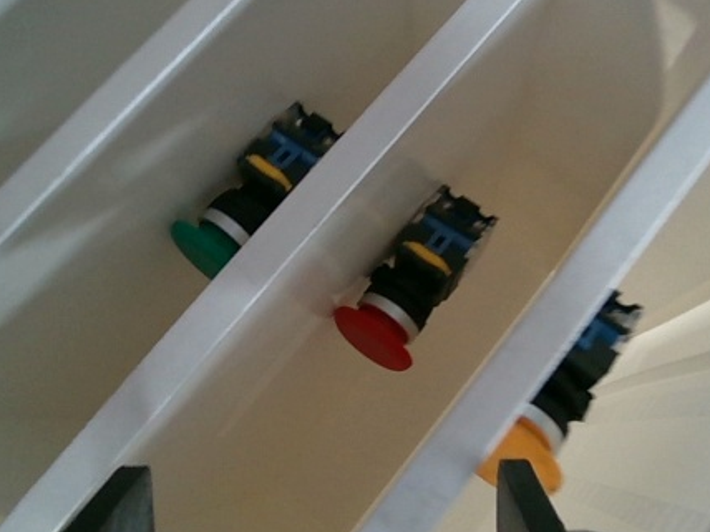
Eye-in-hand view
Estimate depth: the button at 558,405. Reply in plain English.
In camera coordinates, the button at 558,405 has a depth of 0.213m.
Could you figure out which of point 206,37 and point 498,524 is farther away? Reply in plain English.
As for point 206,37 and point 498,524, the farther away is point 206,37.
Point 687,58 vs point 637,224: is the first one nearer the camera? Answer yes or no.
no
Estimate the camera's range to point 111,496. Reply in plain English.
The distance from the camera to point 111,496 is 0.138m.
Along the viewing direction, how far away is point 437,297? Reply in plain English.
The camera sees point 437,297 at a depth of 0.243m.
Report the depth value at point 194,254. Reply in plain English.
From the viewpoint of this photo, point 194,254 is 0.255m away.
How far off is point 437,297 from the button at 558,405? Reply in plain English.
The segment joining the button at 558,405 and point 437,297 has a length of 0.058m.
